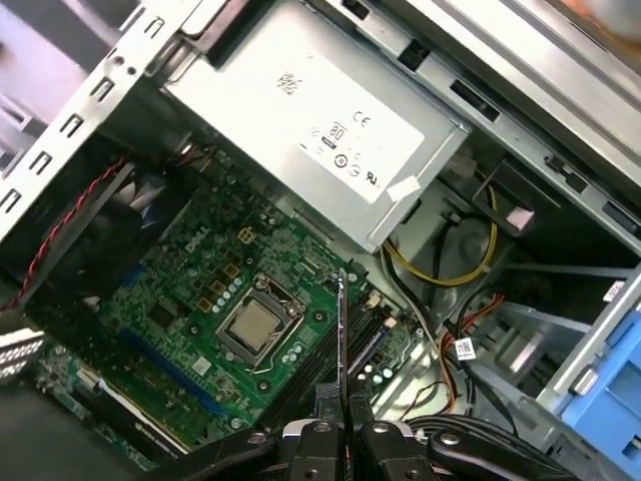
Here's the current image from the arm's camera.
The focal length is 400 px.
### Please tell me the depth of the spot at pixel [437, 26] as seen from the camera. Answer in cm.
17.5

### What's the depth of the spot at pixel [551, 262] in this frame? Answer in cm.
30.2

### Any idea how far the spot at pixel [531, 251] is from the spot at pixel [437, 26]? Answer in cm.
21.9

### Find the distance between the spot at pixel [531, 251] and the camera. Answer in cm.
32.5

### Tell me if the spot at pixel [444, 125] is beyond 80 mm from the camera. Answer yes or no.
Yes.

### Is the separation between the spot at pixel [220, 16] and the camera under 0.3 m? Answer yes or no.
Yes.

